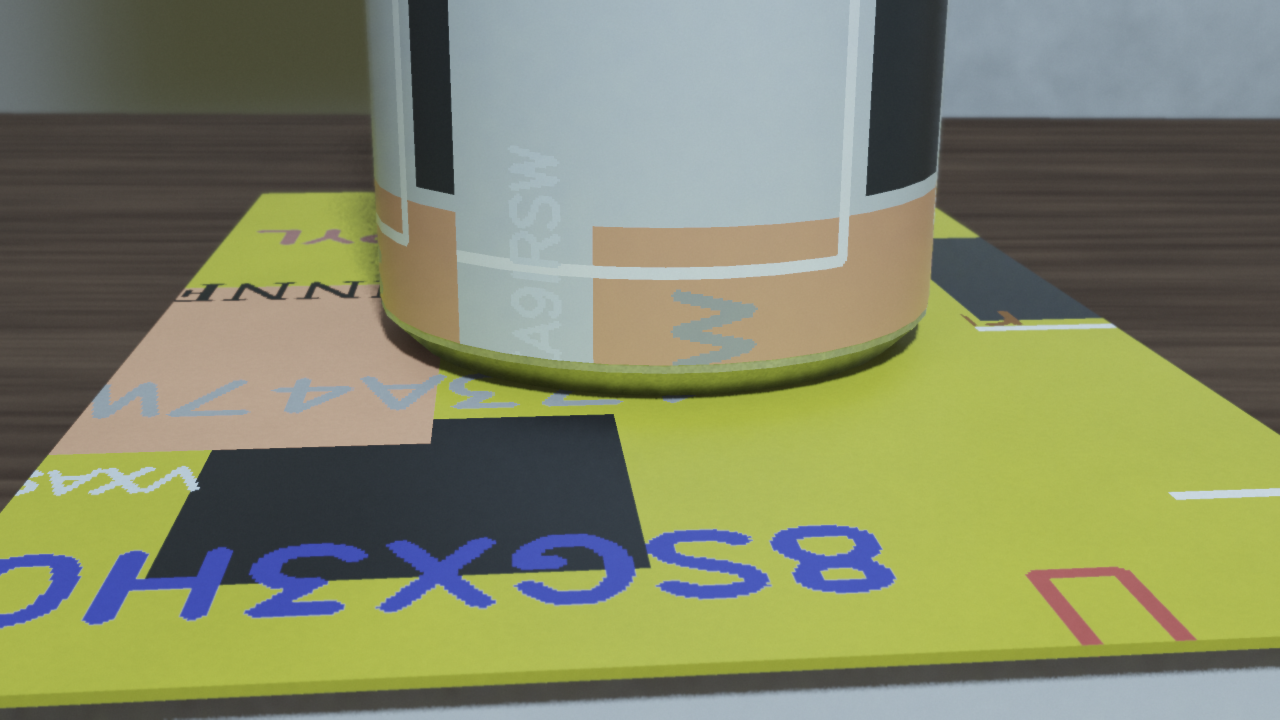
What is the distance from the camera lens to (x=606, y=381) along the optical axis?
0.530 ft

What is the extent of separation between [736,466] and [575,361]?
2.6cm

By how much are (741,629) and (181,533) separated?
52mm

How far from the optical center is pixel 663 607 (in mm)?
114

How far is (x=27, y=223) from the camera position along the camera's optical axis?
1.046 feet

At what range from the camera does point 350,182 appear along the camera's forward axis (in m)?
0.369

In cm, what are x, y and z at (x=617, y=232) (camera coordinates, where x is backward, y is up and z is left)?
(-15.4, 1.4, 0.2)

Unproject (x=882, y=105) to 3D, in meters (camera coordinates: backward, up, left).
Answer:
(-0.160, 0.029, -0.027)

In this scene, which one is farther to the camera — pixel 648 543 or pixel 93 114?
pixel 93 114

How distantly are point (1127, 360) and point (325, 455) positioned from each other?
0.100 m

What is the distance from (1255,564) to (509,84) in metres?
0.088

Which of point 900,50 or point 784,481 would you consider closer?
point 784,481

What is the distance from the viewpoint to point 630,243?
0.508 feet

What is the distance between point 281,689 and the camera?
0.103 m

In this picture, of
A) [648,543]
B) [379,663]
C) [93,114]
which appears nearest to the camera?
[379,663]

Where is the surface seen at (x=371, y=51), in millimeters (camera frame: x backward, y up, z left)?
(-173, 38, 33)

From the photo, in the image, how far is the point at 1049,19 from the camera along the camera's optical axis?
1.117 m

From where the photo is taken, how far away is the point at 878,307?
168 millimetres

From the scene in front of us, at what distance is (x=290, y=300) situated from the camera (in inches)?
8.03

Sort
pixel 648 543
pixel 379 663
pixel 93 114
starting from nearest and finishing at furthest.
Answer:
1. pixel 379 663
2. pixel 648 543
3. pixel 93 114

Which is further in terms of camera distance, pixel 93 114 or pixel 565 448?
pixel 93 114

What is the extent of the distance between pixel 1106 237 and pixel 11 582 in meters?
0.251

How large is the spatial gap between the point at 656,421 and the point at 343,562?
0.045 m
